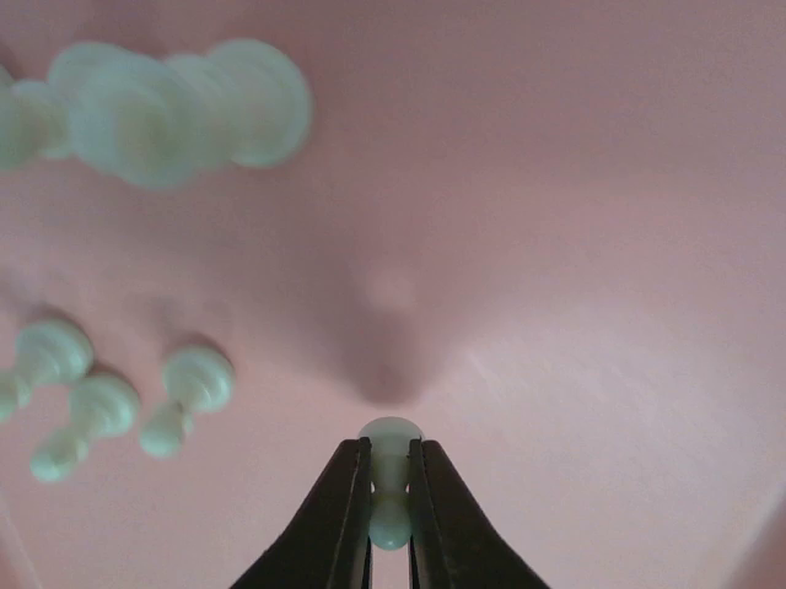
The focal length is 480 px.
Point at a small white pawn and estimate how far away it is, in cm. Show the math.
Position in the image: (198, 374)
Opposite edges: (140, 440), (222, 357)
Size in the image = √((222 − 140)² + (440 − 357)²) = 117 px
True size ≈ 2.3 cm
Depth = focal length × true size / size in the image = 480 × 2.3 / 117 = 9.4 cm
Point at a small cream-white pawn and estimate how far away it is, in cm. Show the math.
Position in the image: (391, 435)
Opposite edges: (377, 546), (393, 417)
Size in the image = √((393 − 377)² + (546 − 417)²) = 130 px
True size ≈ 2.4 cm
Depth = focal length × true size / size in the image = 480 × 2.4 / 130 = 8.9 cm
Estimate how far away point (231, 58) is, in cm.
7.5
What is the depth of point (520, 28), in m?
0.076
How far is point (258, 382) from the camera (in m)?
0.111
